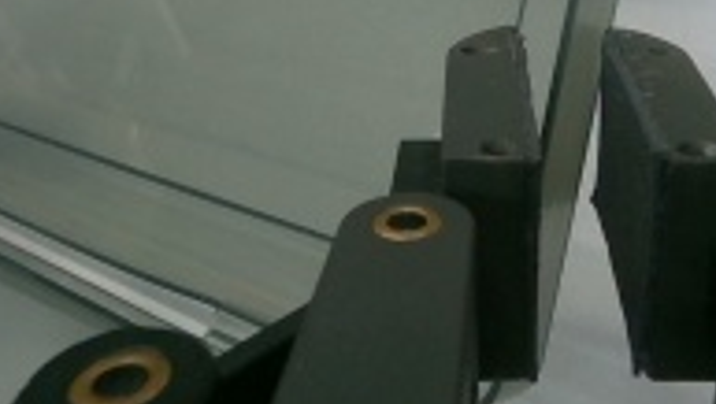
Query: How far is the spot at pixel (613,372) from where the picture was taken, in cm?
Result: 13.0 cm
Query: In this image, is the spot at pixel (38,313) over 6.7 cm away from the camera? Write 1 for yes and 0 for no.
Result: 1
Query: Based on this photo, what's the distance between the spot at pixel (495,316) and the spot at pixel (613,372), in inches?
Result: 2.4 in
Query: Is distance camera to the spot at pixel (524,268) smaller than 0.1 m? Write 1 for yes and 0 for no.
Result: 1
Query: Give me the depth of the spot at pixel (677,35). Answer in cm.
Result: 15.5 cm
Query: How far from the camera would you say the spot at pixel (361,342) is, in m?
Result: 0.060 m
